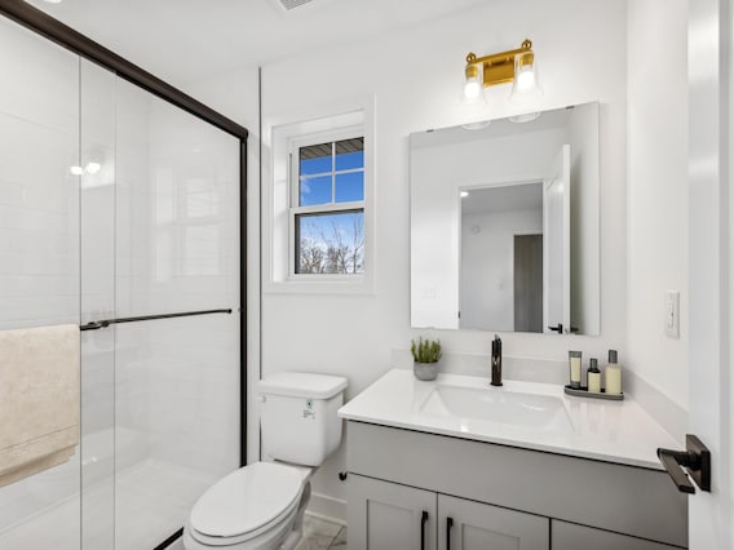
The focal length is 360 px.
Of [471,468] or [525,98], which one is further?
[525,98]

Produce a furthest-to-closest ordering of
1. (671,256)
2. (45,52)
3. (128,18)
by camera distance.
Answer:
(128,18) → (45,52) → (671,256)

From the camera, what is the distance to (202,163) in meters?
1.96

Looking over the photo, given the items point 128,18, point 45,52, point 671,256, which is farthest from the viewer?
point 128,18

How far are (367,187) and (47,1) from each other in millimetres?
1543

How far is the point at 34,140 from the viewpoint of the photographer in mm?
1482

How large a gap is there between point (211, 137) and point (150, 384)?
4.43 feet

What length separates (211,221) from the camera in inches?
78.8

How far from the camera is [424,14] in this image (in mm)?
1650

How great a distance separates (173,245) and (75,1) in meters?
1.10

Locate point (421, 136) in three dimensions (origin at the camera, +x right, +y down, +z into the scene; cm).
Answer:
(26, -65, 167)

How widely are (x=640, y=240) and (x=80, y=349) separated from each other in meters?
2.08

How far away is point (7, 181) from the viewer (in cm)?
140

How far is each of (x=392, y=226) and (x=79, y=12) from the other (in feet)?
5.58

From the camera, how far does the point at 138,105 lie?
1.70m

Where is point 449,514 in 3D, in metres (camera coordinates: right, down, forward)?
(0.24, 0.71, 1.06)

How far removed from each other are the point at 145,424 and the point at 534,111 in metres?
2.39

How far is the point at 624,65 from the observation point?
1368 mm

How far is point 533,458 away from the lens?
97 cm

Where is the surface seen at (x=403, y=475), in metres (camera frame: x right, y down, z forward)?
(0.12, 0.63, 1.13)

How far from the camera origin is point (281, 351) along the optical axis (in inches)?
78.7

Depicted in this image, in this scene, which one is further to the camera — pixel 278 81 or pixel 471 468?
pixel 278 81

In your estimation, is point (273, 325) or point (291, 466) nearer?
point (291, 466)
